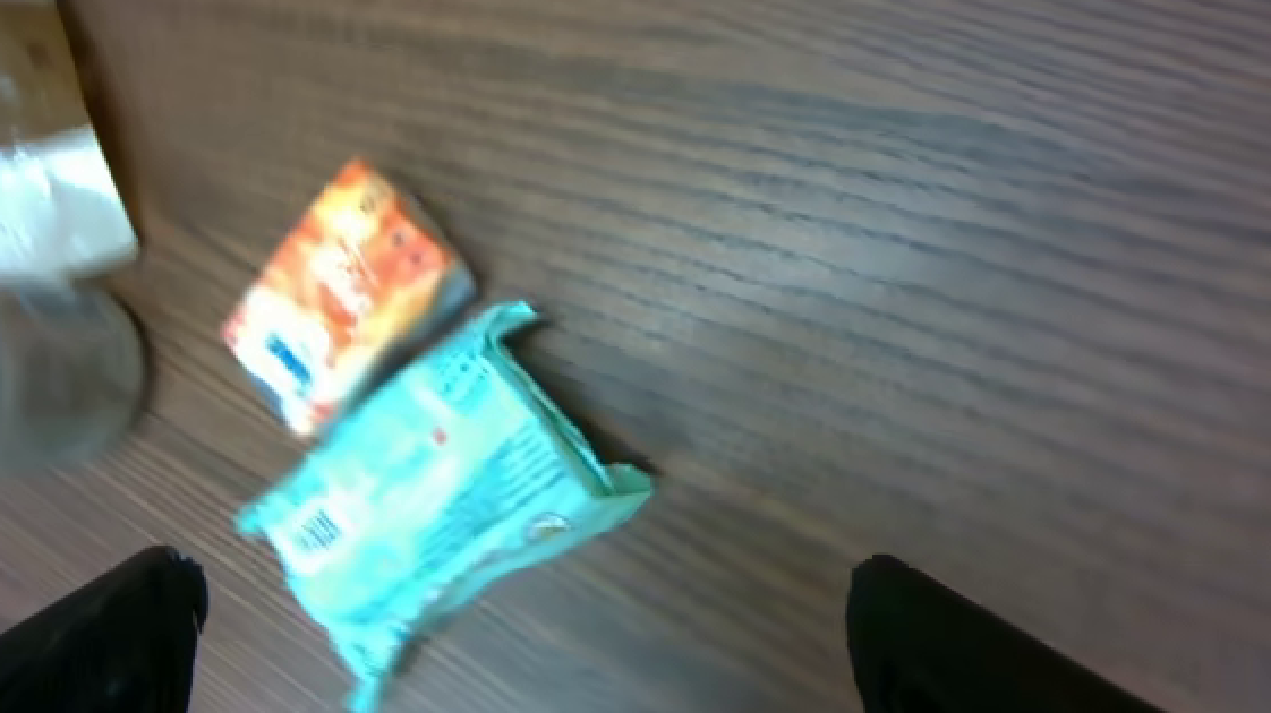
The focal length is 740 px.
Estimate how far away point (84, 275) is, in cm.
28.1
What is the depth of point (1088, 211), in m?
0.194
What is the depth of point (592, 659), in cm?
22.5
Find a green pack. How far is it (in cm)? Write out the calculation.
Position in the image: (451, 490)
Endpoints: (363, 406), (495, 579)
Size in pixels = √((495 - 363)² + (579 - 406)²) = 218 px
Physical size ≈ 6.4 cm
Depth = focal length × physical size / size in pixels = 740 × 6.4 / 218 = 21.7 cm
